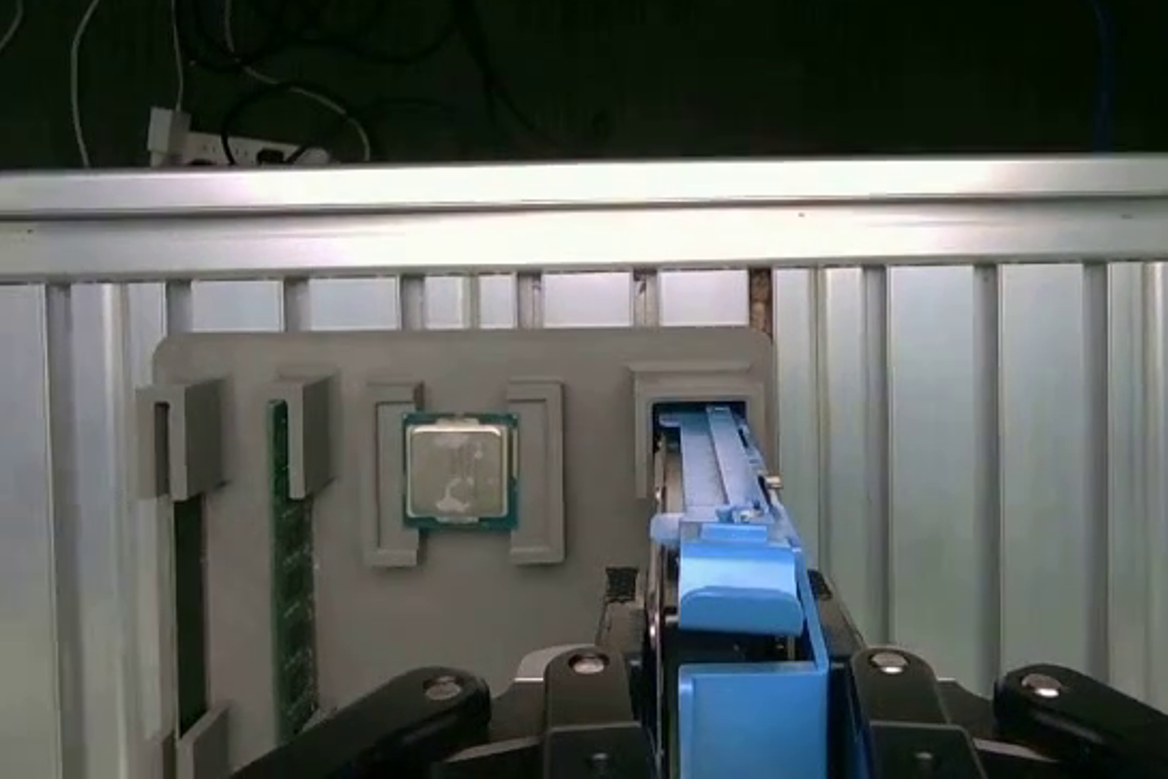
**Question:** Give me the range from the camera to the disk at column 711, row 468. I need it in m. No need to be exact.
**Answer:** 0.19 m.

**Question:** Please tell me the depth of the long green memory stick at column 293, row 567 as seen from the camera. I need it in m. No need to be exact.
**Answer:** 0.26 m.

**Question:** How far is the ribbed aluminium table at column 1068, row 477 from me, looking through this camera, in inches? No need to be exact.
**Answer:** 12 in.

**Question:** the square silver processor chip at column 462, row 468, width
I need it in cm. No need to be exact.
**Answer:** 4 cm.

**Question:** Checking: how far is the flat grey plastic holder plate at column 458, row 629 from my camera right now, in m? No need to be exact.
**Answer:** 0.28 m.

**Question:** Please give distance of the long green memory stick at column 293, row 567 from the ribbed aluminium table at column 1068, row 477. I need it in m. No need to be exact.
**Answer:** 0.26 m.

